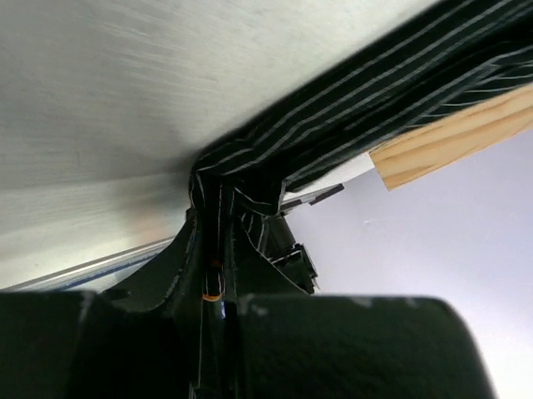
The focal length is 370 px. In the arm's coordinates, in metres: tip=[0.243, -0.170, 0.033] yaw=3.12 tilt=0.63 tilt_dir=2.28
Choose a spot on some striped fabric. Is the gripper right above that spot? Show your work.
Striped fabric: at (465, 51)
Going straight down, the gripper lands at: (195, 169)
Offset right in the image: about 0.091 m
Offset up in the image: about 0.046 m
Image right, in the arm's axes = (cos(yaw), sin(yaw)) = (cos(3.12), sin(3.12)) = (-1.000, 0.022)
Image up, in the arm's axes = (-sin(yaw), cos(yaw)) = (-0.022, -1.000)
Move = offset right * image right + offset up * image up = 0.091 * (-1.000, 0.022) + 0.046 * (-0.022, -1.000) = (-0.092, -0.044) m
New position = tip + move = (0.243, -0.170) + (-0.092, -0.044) = (0.151, -0.214) m
Distance to move = sqrt((-0.092)^2 + (-0.044)^2) = 0.102 m
Lined up (within 0.02 m)? 0.102 >= 0.02, so no
